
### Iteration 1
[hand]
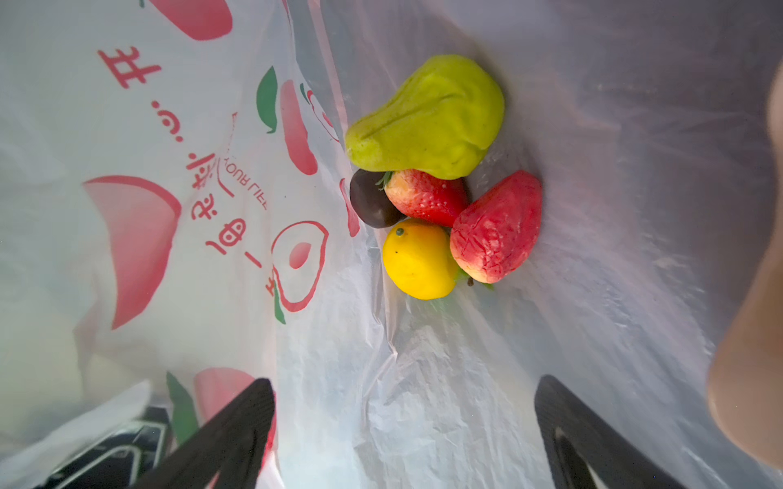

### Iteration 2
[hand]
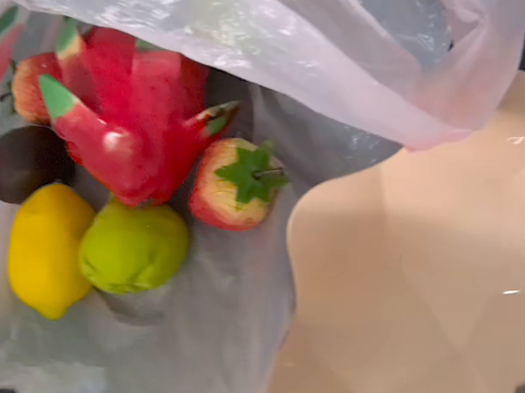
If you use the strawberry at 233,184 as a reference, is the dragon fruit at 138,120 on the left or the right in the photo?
left

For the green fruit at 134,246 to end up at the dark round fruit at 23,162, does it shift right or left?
left

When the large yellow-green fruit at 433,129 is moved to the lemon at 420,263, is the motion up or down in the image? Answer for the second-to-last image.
down

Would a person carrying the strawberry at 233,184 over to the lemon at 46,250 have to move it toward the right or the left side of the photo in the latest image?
left

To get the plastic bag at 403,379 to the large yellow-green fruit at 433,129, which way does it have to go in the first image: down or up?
up

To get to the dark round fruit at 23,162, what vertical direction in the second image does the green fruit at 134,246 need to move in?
up

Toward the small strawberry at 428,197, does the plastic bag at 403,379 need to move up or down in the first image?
up

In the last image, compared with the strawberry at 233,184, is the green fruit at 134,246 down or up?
down

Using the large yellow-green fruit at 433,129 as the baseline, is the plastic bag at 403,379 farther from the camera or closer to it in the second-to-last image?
farther

